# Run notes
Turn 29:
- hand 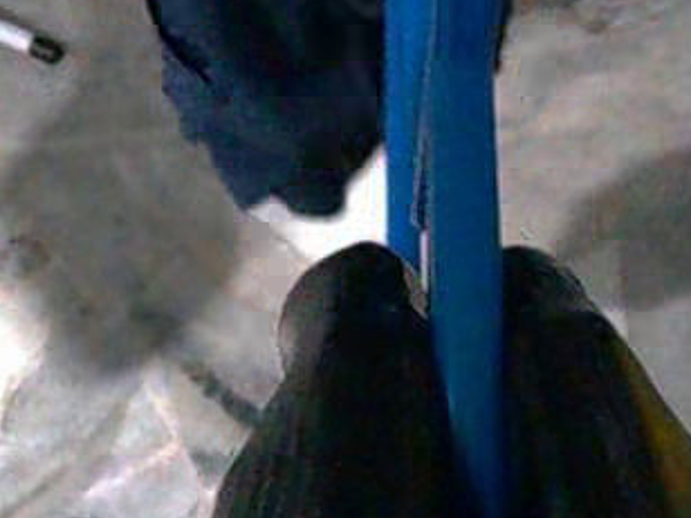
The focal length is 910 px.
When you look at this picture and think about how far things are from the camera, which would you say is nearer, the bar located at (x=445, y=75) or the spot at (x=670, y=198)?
bar located at (x=445, y=75)
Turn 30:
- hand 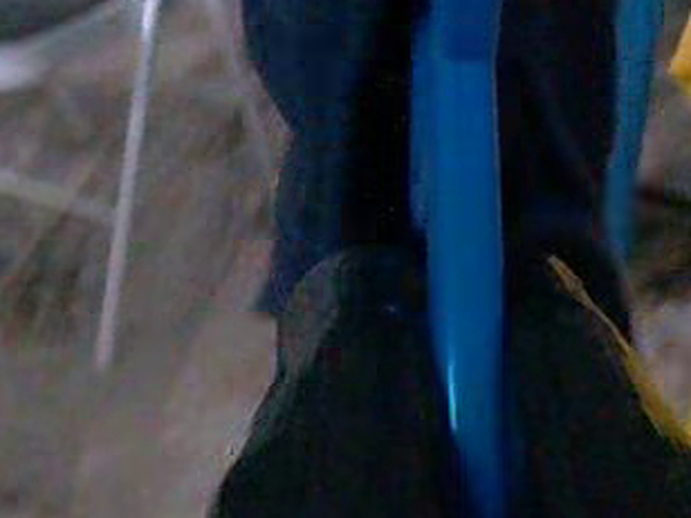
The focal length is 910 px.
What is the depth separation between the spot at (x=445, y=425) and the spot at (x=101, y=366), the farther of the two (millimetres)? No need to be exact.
1036
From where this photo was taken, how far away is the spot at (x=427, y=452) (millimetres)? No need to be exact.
62
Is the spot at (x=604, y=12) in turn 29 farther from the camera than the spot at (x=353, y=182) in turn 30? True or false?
True.
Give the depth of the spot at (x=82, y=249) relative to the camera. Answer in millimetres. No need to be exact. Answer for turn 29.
883
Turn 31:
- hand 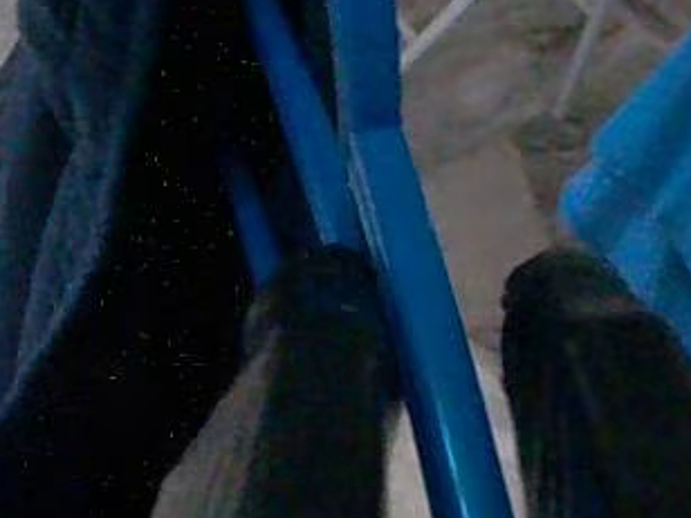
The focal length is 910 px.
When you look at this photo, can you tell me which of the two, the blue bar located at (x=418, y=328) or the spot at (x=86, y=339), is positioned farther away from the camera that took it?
spot at (x=86, y=339)
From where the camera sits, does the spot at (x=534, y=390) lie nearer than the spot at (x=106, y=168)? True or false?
True.
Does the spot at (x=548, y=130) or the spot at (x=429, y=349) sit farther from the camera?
spot at (x=548, y=130)
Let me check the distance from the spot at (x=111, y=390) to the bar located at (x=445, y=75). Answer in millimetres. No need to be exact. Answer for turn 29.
775
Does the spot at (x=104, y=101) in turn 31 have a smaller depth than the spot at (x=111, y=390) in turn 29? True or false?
True.
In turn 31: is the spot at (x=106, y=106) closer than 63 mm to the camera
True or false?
False.
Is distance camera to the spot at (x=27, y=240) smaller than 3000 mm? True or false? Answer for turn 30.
True.
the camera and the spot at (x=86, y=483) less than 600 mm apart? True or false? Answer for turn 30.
False.
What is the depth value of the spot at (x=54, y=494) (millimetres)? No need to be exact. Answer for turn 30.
963
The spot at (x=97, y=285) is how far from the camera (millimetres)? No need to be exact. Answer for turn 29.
862
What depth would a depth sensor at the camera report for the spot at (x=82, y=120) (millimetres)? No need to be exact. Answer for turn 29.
958
